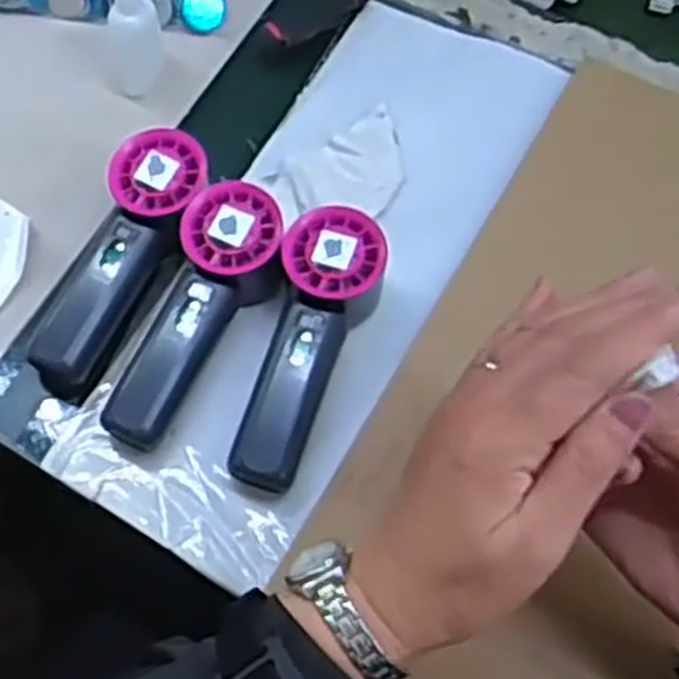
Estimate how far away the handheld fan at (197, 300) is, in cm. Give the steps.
Endpoints: (253, 185), (144, 451)
Physical size ≈ 16.1 cm
Size in pixels = √((253 − 144)² + (451 − 185)²) = 287 px
Focal length ≈ 970 px
Depth = focal length × physical size / size in pixels = 970 × 16.1 / 287 = 54.4 cm
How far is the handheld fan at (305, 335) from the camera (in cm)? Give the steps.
Endpoints: (345, 205), (272, 493)
Physical size ≈ 16.2 cm
Size in pixels = √((345 − 272)² + (493 − 205)²) = 297 px
Depth = focal length × physical size / size in pixels = 970 × 16.2 / 297 = 52.9 cm
